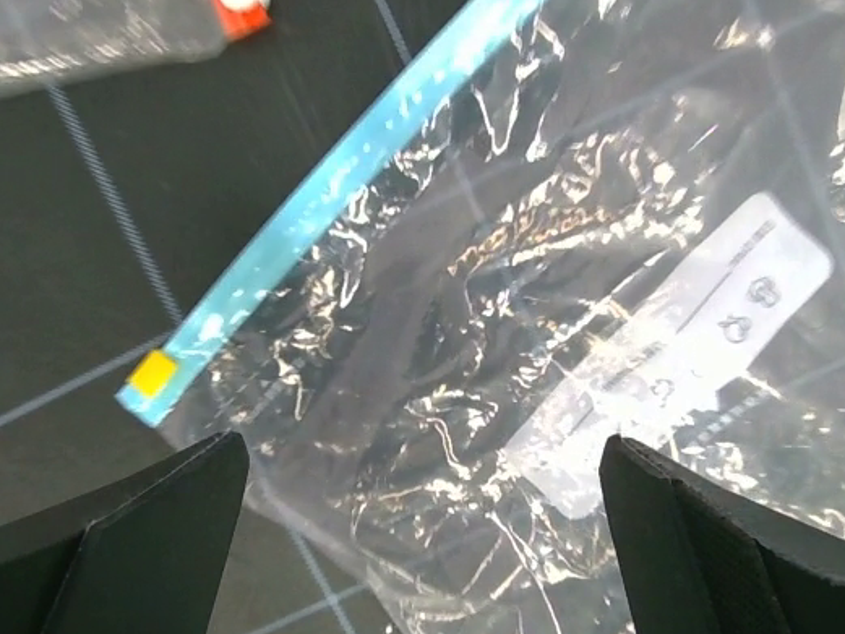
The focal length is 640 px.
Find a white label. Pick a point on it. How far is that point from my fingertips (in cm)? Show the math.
Where the fingertips would meet: at (418, 452), depth ≈ 14.9 cm
White label: at (725, 302), depth ≈ 21.2 cm
Ahead = object depth − fingertip depth = 21.2 − 14.9 = 6.3 cm
Right of the fingertips ≈ 10.2 cm
Down from the fingertips ≈ -4.2 cm
Distance = √(ahead² + right² + down²) = √(6.3² + 10.2² + (-4.2)²) = 12.7 cm
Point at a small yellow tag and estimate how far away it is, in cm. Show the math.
Pixel: (153, 375)
Opposite edges: (137, 391), (168, 356)
Span in pixels = √((168 − 137)² + (391 − 356)²) = 47 px
Real span ≈ 1.6 cm
Distance from the camera = focal length × real span / span in pixels = 640 × 1.6 / 47 = 21.8 cm
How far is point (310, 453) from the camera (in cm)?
21.9
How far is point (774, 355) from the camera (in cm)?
21.5
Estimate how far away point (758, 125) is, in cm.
20.3
